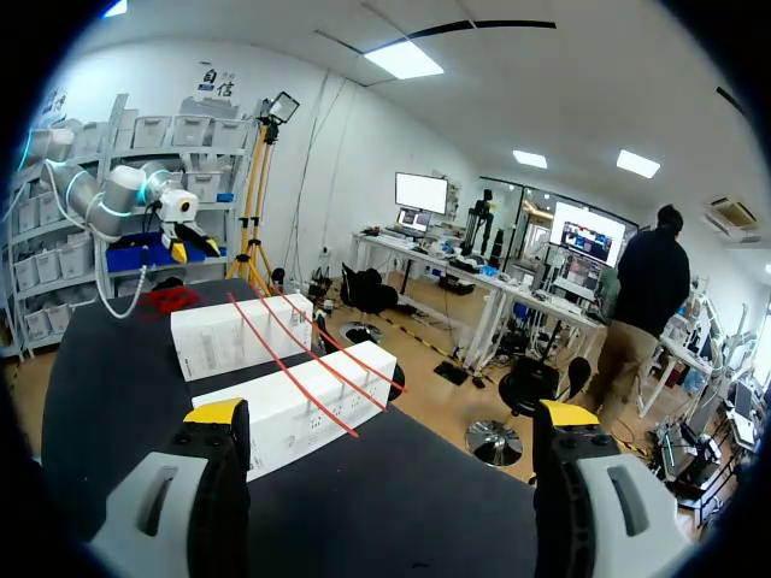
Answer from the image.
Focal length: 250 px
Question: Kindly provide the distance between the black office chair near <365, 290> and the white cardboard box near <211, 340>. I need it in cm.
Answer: 160.0

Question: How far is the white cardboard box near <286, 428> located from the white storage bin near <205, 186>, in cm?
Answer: 186.7

